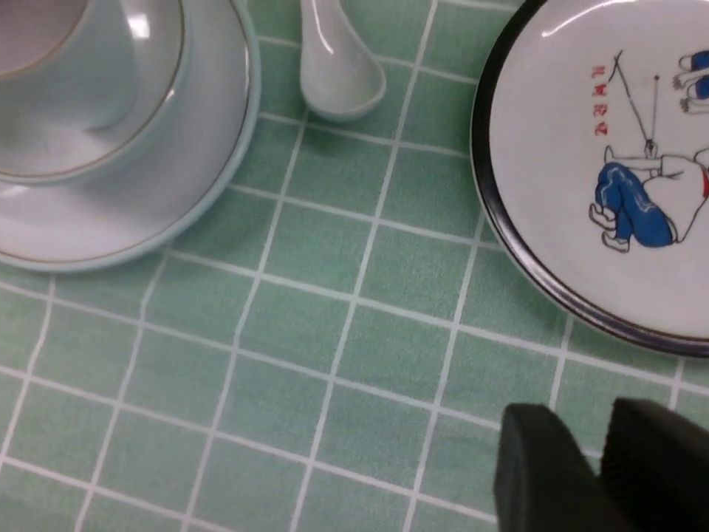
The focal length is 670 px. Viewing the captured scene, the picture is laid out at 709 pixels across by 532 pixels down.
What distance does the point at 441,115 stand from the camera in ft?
1.091

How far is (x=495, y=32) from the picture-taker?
34.0 cm

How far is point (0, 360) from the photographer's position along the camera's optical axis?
327mm

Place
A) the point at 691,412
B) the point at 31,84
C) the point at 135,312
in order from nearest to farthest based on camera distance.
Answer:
the point at 31,84 < the point at 691,412 < the point at 135,312

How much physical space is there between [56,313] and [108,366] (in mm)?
39

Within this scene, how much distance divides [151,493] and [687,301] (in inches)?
10.13

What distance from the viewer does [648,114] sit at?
12.59 inches

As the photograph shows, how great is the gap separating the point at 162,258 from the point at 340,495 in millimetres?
142

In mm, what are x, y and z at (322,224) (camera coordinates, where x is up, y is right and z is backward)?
(20, -16, -327)

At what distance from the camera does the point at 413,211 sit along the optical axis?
32.4cm

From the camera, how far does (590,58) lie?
1.070ft

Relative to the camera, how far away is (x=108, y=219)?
0.323 metres

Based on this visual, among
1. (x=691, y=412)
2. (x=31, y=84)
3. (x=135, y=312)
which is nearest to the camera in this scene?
(x=31, y=84)

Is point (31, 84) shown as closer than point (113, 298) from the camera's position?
Yes

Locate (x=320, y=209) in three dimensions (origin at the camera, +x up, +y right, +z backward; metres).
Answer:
(0.028, -0.017, -0.328)

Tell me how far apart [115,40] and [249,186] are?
0.090 meters

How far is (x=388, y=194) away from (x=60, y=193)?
0.162 m

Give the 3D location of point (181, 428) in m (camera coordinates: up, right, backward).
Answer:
(-0.077, -0.082, -0.313)

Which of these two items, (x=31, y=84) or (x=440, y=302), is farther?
(x=440, y=302)

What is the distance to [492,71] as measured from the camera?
1.026 feet

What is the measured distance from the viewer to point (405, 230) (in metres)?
0.322

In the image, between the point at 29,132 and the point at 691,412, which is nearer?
the point at 691,412

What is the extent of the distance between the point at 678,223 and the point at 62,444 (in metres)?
0.304
